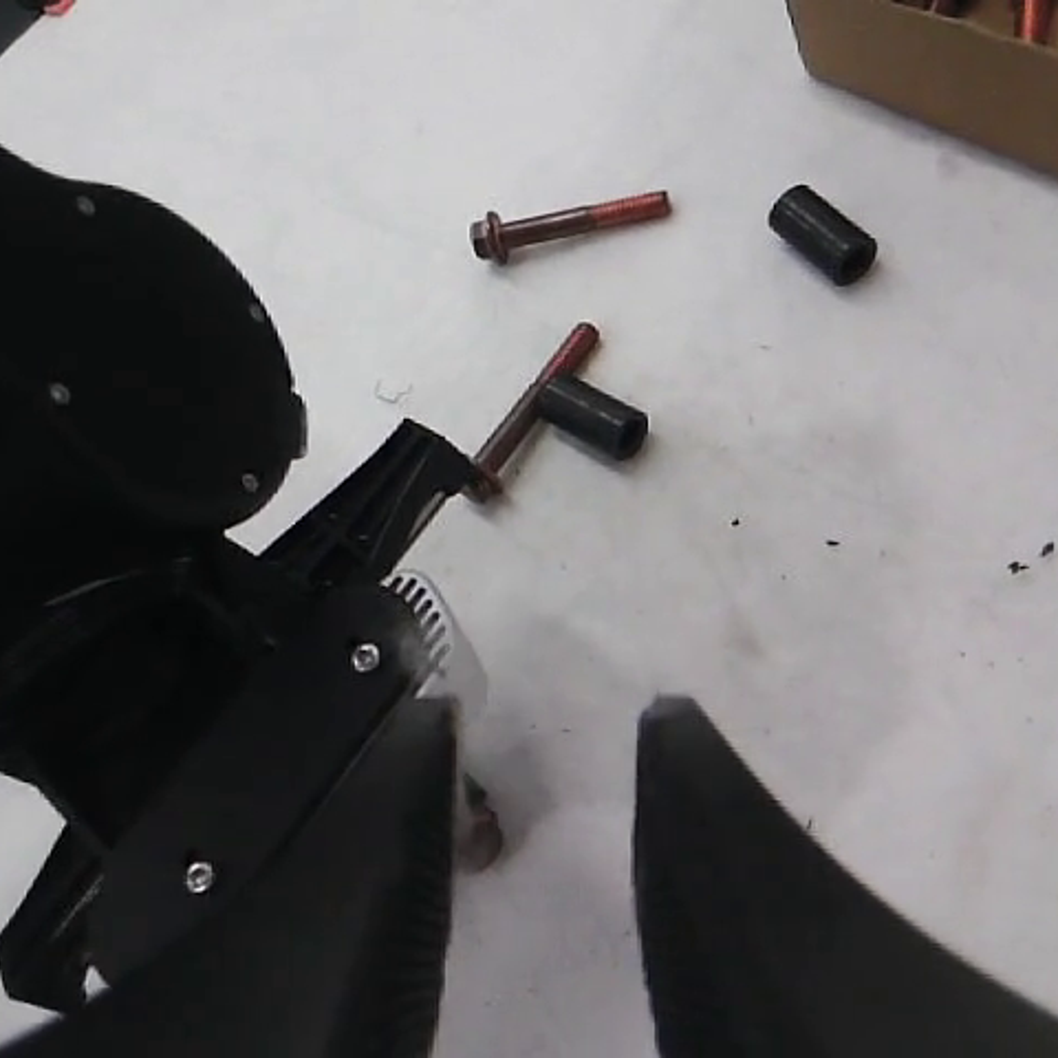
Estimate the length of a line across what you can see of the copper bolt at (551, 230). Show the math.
Real size ≈ 7.1 cm
Opposite edges: (473, 240), (663, 217)
Size in pixels = √((663 - 473)² + (240 - 217)²) = 191 px
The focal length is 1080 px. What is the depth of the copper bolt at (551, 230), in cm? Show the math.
Distance from the camera = focal length · real size / size in pixels = 1080 · 7.1 / 191 = 40.1 cm
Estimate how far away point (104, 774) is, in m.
0.185
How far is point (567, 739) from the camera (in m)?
0.323
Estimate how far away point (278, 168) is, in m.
0.490
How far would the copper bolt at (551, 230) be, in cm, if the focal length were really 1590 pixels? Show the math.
Distance from the camera = focal length · real size / size in pixels = 1590 · 7.1 / 191 = 59.1 cm
